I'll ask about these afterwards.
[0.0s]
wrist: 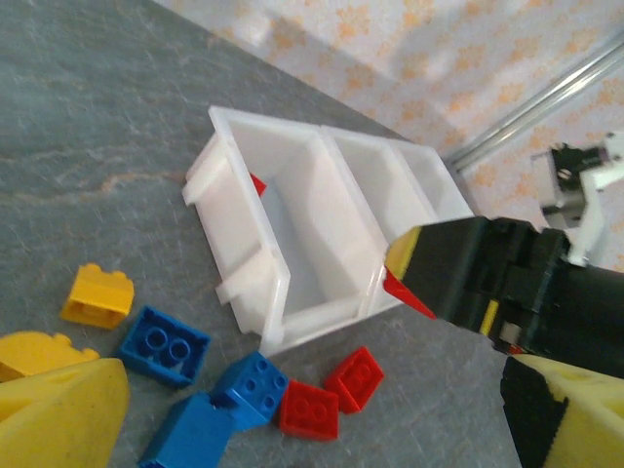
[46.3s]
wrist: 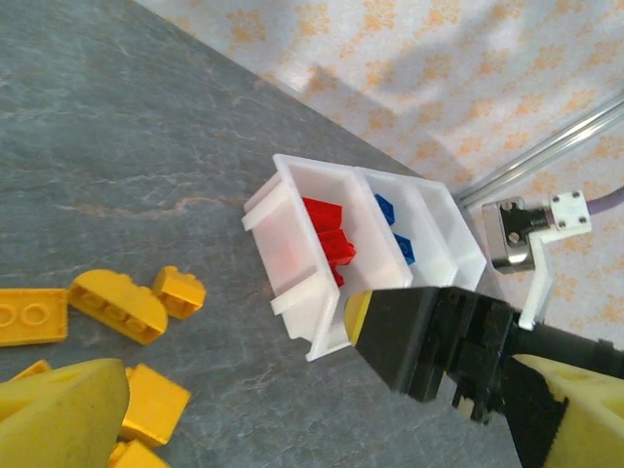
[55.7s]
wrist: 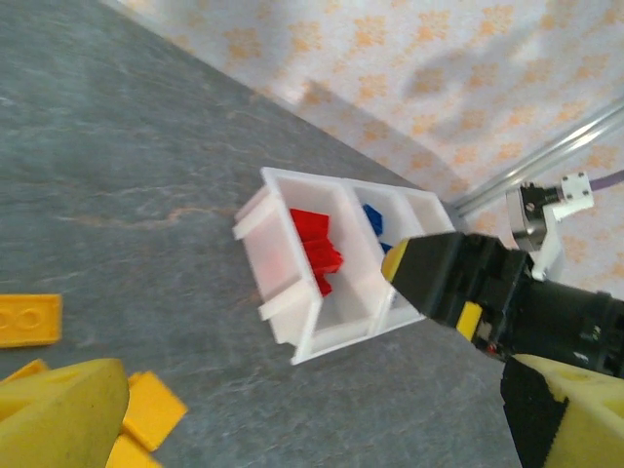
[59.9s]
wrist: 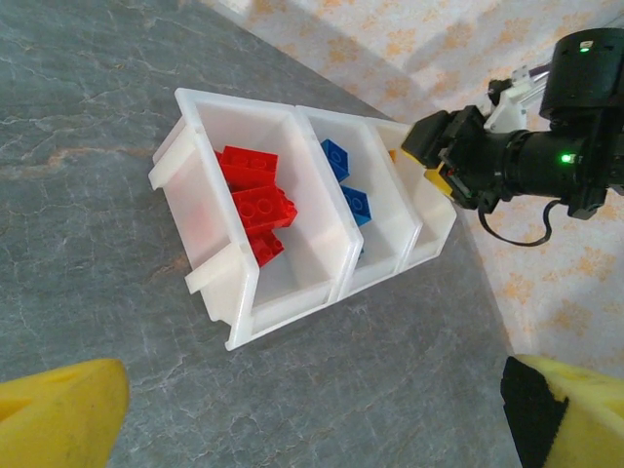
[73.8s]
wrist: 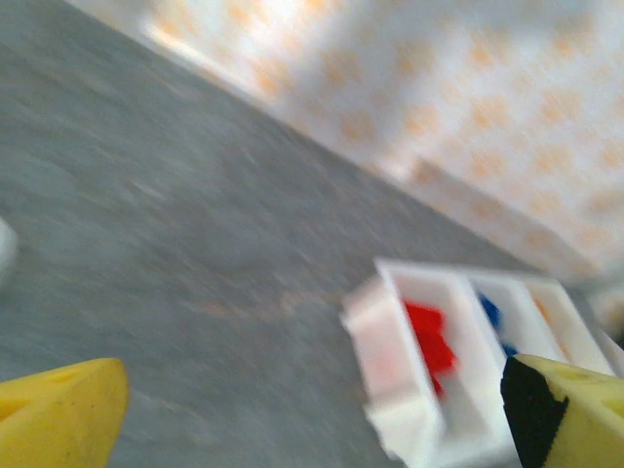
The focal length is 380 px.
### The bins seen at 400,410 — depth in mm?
323 mm

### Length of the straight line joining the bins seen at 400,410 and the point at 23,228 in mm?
332 mm

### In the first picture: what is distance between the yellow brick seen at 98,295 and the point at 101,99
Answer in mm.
192 mm

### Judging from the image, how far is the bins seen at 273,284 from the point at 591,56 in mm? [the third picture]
665 mm

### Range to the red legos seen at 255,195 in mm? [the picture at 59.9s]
305 mm

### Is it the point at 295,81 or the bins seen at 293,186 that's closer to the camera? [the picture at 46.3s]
the bins seen at 293,186

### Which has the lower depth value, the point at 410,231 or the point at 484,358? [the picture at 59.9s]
the point at 410,231

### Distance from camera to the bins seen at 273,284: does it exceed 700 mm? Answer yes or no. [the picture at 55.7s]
no

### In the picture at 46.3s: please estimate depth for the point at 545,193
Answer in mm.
793 mm

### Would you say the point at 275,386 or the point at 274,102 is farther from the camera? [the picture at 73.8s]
the point at 274,102

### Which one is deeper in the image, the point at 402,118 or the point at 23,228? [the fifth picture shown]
the point at 402,118

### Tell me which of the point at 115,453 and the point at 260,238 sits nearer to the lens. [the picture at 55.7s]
the point at 115,453

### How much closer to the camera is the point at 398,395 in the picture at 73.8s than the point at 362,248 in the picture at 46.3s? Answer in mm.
88 mm

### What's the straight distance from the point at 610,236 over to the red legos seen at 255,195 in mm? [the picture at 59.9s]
594 mm

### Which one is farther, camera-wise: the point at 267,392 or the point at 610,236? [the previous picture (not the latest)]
the point at 610,236

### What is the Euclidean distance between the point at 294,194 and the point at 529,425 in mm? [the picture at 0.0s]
320 mm

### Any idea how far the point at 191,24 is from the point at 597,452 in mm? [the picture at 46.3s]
581 mm

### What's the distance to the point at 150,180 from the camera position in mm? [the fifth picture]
370 mm

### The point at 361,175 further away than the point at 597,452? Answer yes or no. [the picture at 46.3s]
yes

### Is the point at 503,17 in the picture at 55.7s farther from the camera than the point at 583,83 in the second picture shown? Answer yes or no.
no

